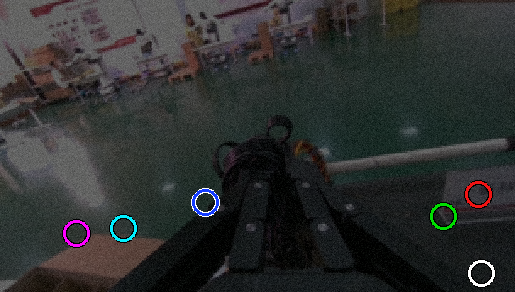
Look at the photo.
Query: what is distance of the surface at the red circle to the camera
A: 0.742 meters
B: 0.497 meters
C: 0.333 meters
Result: B
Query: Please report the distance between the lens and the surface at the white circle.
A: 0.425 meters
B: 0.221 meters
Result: A
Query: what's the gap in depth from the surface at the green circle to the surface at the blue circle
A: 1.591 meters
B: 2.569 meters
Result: A
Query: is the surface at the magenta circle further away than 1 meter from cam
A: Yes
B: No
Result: A
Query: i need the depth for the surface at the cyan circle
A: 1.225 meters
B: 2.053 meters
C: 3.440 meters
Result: B
